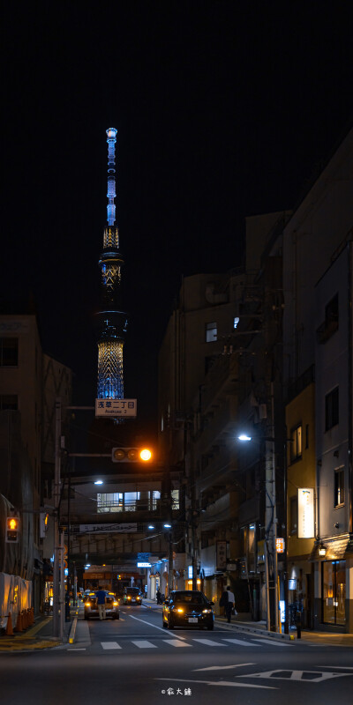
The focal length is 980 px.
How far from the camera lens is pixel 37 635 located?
119 feet

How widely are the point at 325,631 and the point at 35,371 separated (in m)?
43.8

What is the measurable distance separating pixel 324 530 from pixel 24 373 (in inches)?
1576

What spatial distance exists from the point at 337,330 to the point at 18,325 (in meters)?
40.7

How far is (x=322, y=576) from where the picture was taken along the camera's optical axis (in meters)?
40.2

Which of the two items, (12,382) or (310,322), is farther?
(12,382)

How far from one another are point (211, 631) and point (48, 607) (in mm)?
40459

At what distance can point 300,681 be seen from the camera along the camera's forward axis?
16.8 meters

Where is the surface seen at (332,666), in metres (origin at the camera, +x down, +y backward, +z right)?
(6.50, -20.28, 3.22)

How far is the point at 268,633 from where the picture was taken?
36.3 metres

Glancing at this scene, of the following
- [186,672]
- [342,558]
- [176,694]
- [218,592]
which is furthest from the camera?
[218,592]

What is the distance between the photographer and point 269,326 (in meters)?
56.4

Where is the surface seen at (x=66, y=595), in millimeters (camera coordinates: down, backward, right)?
(16837, -68000, -7609)

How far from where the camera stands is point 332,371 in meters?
40.0

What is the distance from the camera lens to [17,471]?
2110 inches

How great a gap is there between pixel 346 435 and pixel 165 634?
1046 cm

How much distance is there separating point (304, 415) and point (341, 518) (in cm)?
839

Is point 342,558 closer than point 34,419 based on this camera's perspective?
Yes

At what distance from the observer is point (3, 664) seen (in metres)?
21.8

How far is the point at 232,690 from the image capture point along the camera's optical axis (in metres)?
15.2

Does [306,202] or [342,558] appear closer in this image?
[342,558]

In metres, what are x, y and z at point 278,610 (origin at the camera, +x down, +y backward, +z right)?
(9.44, -35.91, 3.73)

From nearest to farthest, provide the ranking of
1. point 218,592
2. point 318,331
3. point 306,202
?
point 318,331
point 306,202
point 218,592
